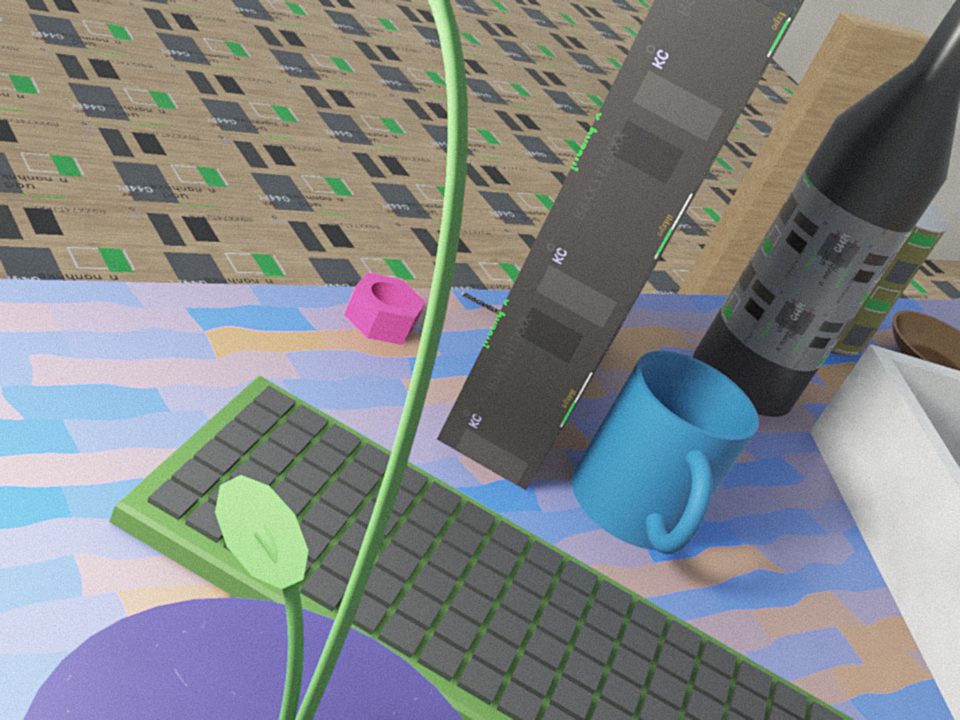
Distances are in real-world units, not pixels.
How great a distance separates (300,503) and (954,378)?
466mm

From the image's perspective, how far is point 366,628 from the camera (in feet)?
1.784

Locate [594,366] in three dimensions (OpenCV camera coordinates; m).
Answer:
(0.057, 0.003, 0.647)

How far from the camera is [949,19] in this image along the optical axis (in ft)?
2.452

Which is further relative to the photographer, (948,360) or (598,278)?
(948,360)

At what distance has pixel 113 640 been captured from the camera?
35.6 centimetres

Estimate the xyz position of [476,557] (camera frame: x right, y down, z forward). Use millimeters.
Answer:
(-2, 92, 611)

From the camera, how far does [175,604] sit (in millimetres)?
375

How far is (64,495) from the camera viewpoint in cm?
55.8

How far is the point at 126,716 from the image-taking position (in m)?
0.338

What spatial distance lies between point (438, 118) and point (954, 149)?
161.2 centimetres

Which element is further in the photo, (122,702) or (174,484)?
(174,484)

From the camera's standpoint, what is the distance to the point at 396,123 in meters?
3.253

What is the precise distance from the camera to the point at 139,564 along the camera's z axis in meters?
0.544

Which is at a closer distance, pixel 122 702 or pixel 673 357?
pixel 122 702

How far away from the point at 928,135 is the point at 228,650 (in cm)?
55.6

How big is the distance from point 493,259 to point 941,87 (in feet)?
7.016
